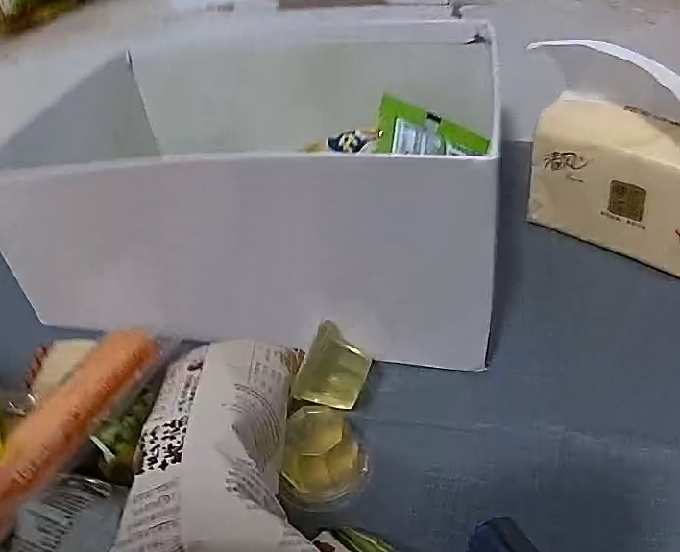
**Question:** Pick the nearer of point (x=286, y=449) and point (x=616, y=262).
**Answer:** Point (x=286, y=449).

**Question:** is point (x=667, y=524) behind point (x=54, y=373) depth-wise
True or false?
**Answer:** False.

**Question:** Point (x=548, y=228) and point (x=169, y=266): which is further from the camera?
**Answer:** Point (x=548, y=228).

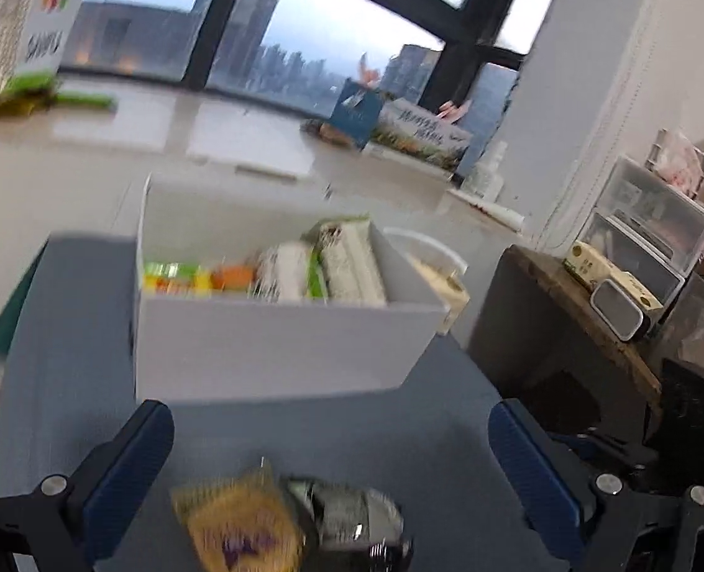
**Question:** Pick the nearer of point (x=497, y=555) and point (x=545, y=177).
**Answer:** Point (x=497, y=555).

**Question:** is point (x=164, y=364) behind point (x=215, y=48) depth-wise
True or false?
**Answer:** False.

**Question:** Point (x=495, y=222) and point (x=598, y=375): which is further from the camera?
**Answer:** Point (x=598, y=375).

